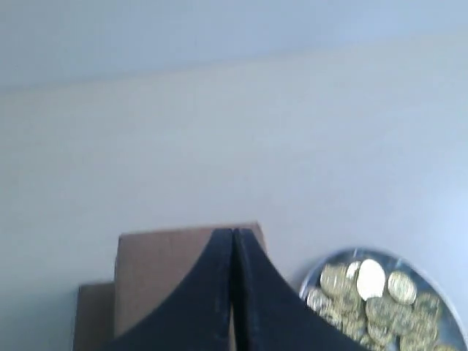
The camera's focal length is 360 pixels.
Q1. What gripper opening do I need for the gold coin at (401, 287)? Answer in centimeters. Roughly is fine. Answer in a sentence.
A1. That'd be about 4 centimetres.

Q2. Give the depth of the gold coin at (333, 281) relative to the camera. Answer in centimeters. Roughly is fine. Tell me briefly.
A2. 42 centimetres.

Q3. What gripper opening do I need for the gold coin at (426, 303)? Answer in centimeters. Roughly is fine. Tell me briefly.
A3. Maybe 3 centimetres.

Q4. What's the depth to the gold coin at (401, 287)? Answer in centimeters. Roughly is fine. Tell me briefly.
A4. Roughly 43 centimetres from the viewpoint.

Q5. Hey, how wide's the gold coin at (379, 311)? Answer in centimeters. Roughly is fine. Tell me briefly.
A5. 4 centimetres, roughly.

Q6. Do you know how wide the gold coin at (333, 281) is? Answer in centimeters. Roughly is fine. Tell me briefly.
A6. Something like 4 centimetres.

